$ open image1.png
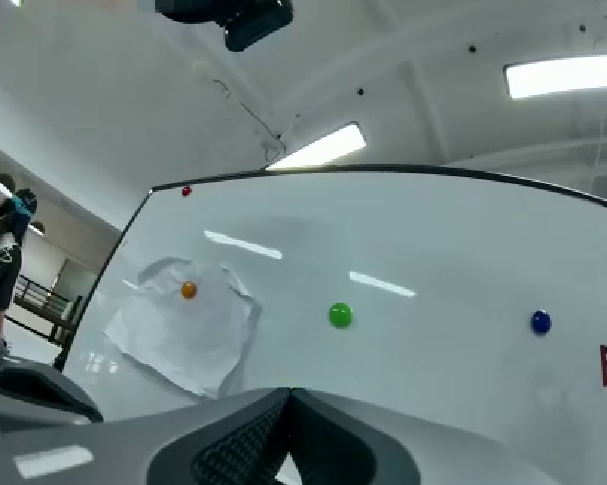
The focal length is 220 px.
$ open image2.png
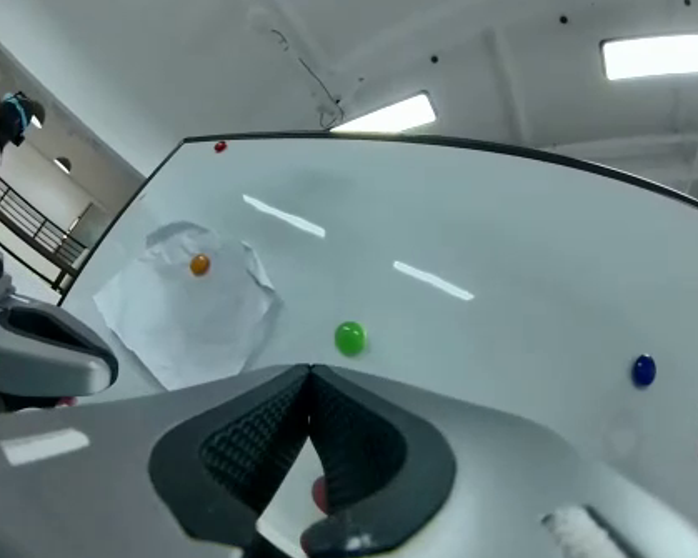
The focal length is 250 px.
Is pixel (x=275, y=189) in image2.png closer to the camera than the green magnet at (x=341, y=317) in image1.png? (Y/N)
N
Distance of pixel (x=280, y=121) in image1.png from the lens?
242 centimeters
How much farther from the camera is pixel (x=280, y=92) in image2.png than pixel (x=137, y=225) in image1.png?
138 centimeters
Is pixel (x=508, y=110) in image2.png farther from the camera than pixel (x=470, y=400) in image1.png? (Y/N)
Y
